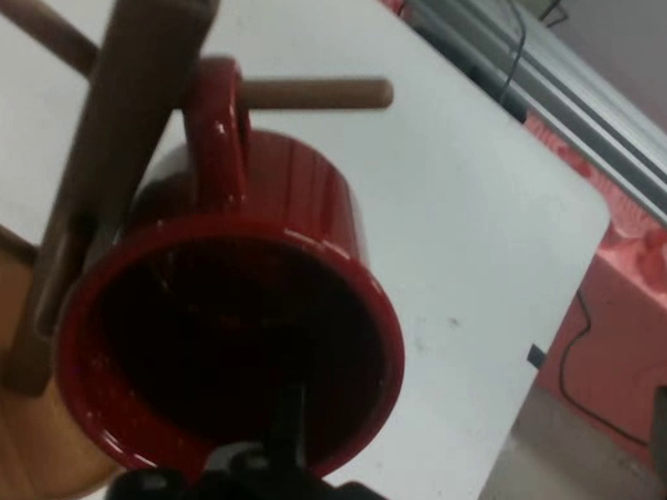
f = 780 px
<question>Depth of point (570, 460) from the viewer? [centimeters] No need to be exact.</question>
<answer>134 centimeters.</answer>
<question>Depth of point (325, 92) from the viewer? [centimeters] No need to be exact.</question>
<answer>22 centimeters.</answer>
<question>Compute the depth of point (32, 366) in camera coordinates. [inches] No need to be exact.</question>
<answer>15 inches.</answer>
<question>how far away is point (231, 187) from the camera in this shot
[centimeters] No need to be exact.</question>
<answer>22 centimeters.</answer>
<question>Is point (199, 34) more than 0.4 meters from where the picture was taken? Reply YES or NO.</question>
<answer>NO.</answer>
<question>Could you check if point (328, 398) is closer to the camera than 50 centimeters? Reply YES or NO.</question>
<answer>YES.</answer>
